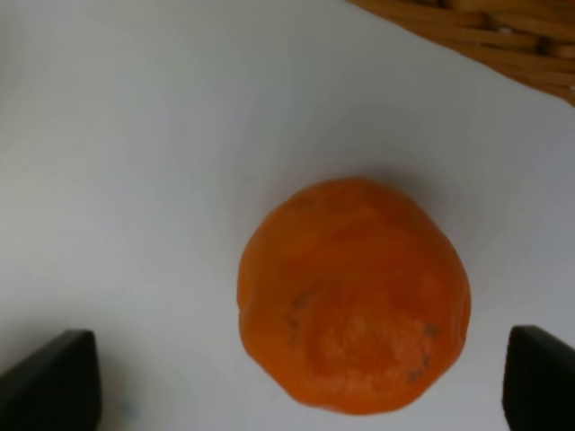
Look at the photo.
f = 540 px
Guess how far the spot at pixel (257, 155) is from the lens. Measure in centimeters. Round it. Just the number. 20
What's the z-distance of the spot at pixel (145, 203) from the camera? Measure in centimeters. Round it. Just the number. 20
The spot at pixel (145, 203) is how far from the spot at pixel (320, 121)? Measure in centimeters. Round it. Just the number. 7
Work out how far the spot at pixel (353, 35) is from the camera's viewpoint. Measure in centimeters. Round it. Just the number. 19
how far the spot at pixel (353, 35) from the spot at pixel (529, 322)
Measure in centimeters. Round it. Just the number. 13
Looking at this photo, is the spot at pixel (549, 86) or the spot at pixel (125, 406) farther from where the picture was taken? spot at pixel (125, 406)
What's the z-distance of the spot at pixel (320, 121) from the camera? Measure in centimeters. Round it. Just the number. 19
